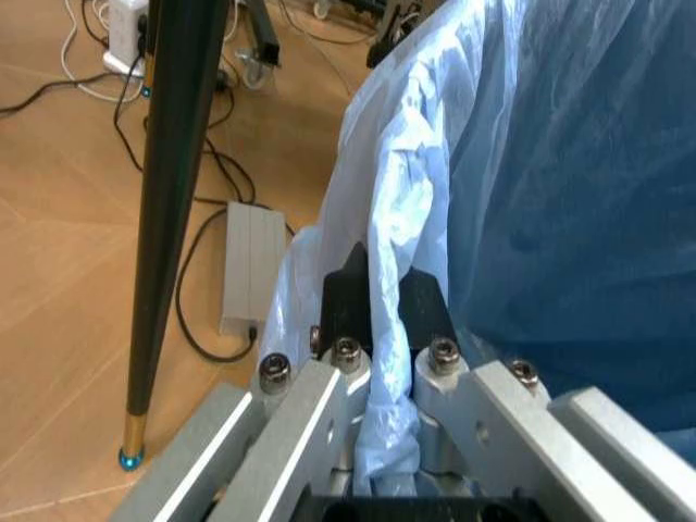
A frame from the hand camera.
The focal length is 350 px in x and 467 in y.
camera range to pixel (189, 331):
0.643m
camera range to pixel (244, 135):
1.031m
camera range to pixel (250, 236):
0.771m
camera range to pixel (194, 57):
0.262m
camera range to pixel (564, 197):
0.187m
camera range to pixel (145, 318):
0.366m
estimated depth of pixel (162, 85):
0.266m
